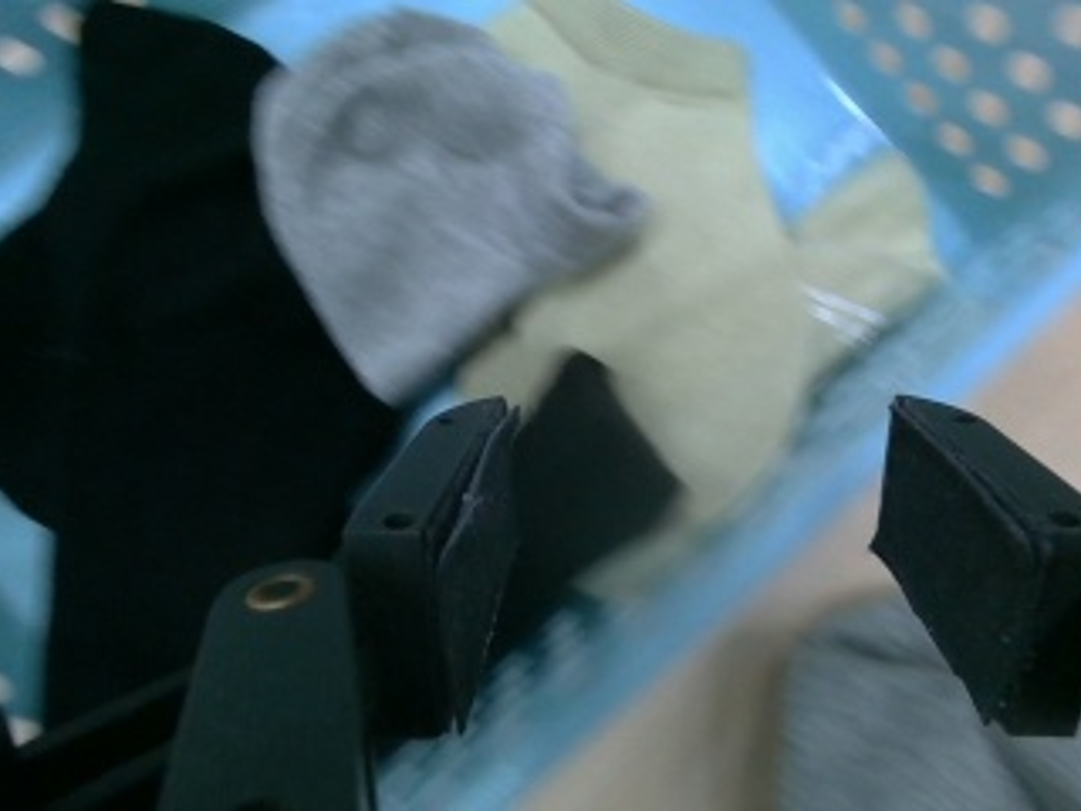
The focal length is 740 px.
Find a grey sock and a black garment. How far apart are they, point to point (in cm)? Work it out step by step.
Grey sock: at (437, 201), depth ~ 17.7 cm
Black garment: at (136, 390), depth ~ 17.7 cm
Gap across the image ~ 8.6 cm
Depth gap = 17.7 - 17.7 = 0.0 cm
Total distance = sqrt(gap across the image**2 + depth gap**2) = sqrt(8.6**2 + 0.0**2) = 8.6 cm
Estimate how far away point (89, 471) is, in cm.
17.3
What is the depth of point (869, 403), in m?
0.14
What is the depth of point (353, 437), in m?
0.19
